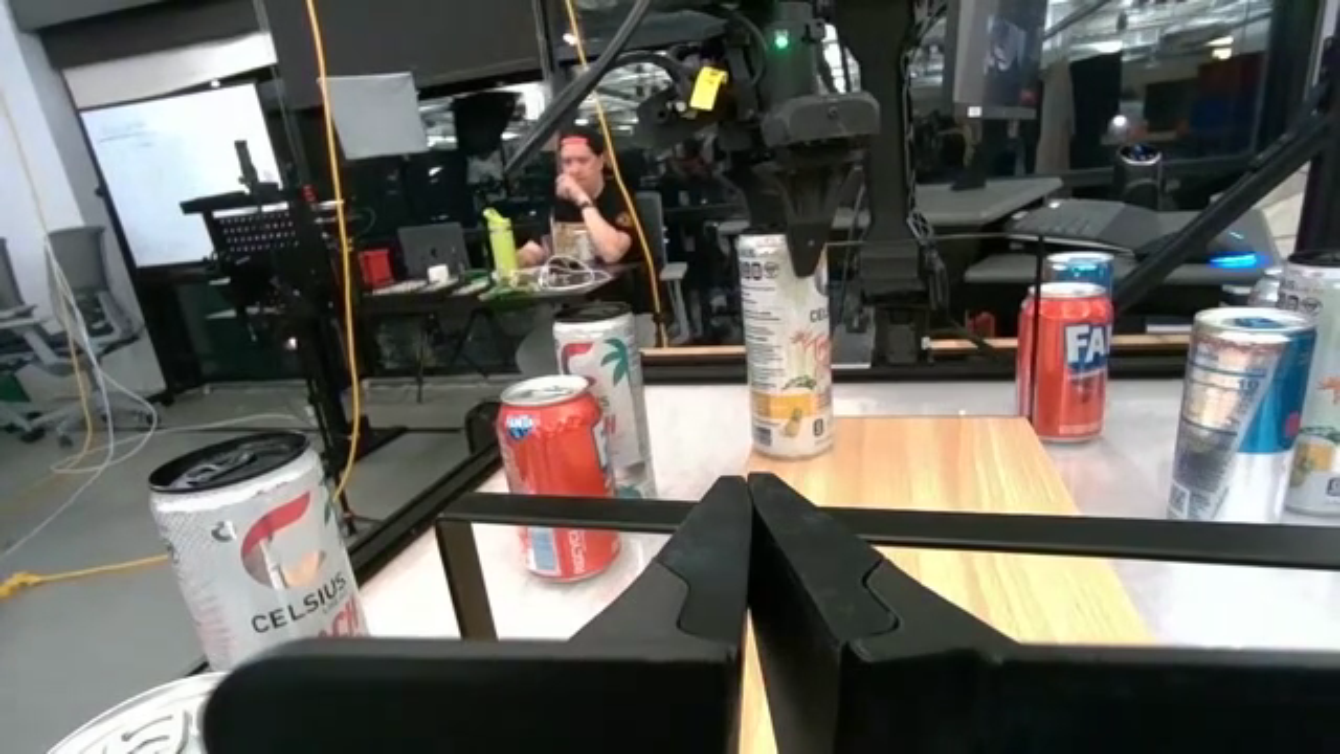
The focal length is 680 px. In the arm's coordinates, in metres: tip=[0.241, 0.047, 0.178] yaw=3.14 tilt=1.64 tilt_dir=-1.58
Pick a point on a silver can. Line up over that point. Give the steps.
Silver can: at (243, 512)
Where the gripper would land: below the image
Error right in the image ≈ -0.163 m
Error up in the image ≈ 0.109 m
Image right, in the arm's axes = (cos(yaw), sin(yaw)) = (cos(3.14), sin(3.14)) = (-1.000, 0.002)
Image up, in the arm's axes = (-sin(yaw), cos(yaw)) = (-0.002, -1.000)
Move = error right × image right + error up × image up = -0.163 × (-1.000, 0.002) + 0.109 × (-0.002, -1.000) = (0.163, -0.109) m
Goal = tip + move = (0.241, 0.047) + (0.163, -0.109) = (0.404, -0.062) m
Distance to move = √(0.163² + (-0.109)²) = 0.196 m
Lined up to begin with (within 0.02 m)? 0.196 ≥ 0.02, so no
